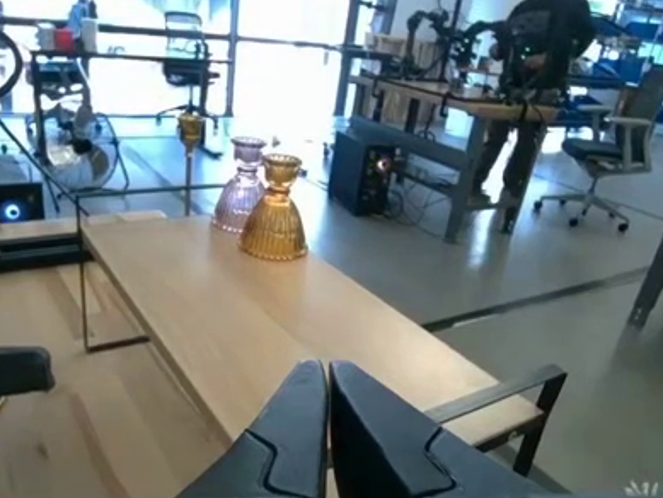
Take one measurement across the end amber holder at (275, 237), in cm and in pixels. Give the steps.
True span ≈ 9.8 cm
Edge pixels: (272, 154), (272, 258)
Span in pixels = 258 - 154 = 104 px
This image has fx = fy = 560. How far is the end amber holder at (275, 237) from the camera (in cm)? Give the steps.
Distance = focal length × true span / span in pixels = 560 × 9.8 / 104 = 52.8 cm
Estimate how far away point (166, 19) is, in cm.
402.0
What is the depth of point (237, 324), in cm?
41.7
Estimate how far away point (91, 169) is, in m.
3.571
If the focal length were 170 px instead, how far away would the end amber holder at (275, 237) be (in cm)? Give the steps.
Distance = focal length × true span / span in pixels = 170 × 9.8 / 104 = 16.0 cm
